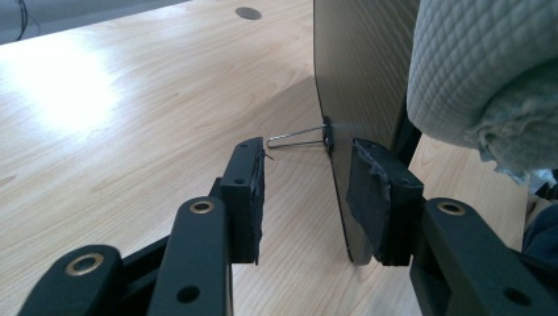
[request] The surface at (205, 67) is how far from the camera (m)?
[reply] 0.392 m
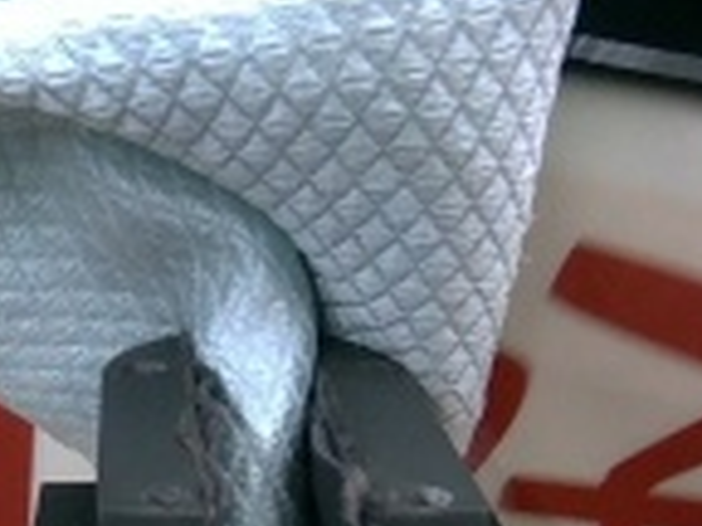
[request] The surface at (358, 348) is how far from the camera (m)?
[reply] 0.095 m
